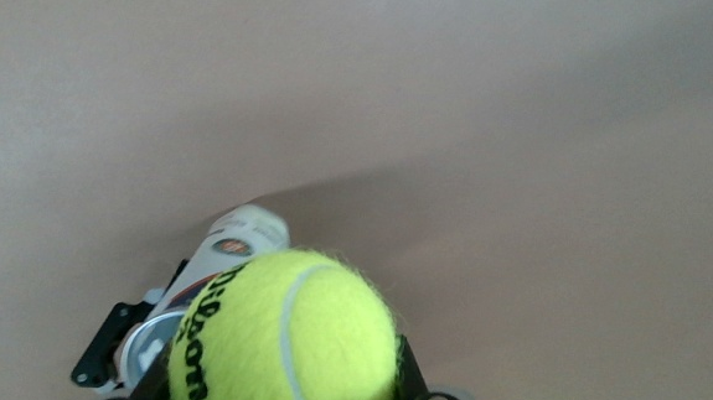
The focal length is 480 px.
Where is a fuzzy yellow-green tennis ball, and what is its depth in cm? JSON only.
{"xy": [284, 351], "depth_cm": 11.7}
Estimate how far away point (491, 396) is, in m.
0.491
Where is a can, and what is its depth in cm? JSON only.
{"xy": [248, 233], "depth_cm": 35.7}
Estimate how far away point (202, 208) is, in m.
0.437
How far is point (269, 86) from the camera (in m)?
0.407
